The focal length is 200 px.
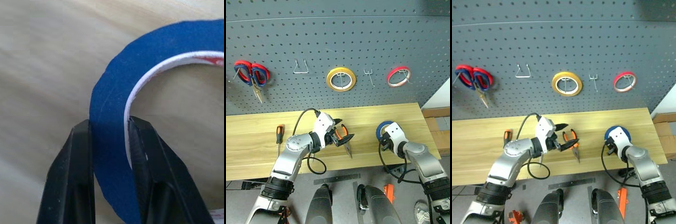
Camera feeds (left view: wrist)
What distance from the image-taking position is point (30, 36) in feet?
0.39

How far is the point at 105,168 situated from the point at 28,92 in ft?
0.20

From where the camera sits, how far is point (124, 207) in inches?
3.65

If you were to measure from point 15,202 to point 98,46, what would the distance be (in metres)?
0.10

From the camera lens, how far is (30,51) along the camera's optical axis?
11.8 centimetres

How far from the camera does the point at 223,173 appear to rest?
10.6 cm

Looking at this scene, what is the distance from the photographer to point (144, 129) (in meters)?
0.09

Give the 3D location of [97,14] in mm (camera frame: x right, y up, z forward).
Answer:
(-9, 60, 122)

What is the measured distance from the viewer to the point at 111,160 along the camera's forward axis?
95mm

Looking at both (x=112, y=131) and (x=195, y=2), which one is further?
(x=195, y=2)

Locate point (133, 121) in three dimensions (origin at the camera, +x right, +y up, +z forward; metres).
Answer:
(0.010, -0.004, 0.093)

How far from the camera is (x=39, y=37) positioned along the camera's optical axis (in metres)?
0.12

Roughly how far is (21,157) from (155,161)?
76mm

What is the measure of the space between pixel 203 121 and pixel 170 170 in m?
0.05

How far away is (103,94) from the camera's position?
98mm

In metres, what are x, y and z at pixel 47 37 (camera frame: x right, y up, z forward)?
(-0.039, 0.045, 0.119)

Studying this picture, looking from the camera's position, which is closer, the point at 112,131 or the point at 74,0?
the point at 112,131

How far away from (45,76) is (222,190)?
0.366ft

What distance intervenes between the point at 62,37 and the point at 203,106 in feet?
0.29

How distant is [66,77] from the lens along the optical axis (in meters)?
0.12
